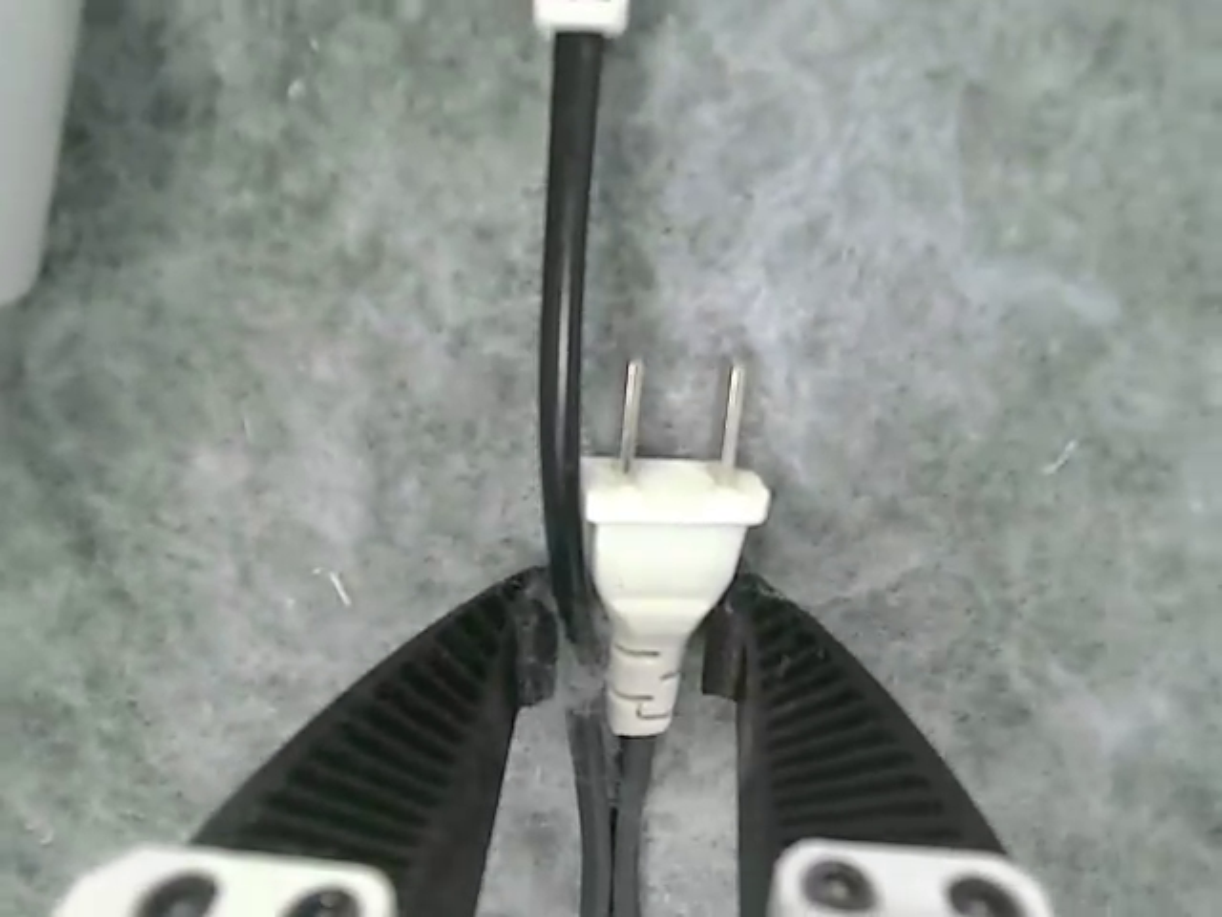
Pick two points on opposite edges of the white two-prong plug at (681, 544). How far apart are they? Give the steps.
True span ≈ 1.9 cm
Edges: (589, 553), (743, 539)
Span in pixels = √((743 - 589)² + (553 - 539)²) = 155 px
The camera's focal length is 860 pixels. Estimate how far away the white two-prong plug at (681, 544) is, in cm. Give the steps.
Depth = focal length · true span / span in pixels = 860 · 1.9 / 155 = 10.5 cm
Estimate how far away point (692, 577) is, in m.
0.11
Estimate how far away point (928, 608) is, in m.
0.12
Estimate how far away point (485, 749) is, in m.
0.10
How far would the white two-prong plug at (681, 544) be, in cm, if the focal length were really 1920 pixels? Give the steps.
Depth = focal length · true span / span in pixels = 1920 · 1.9 / 155 = 23.5 cm
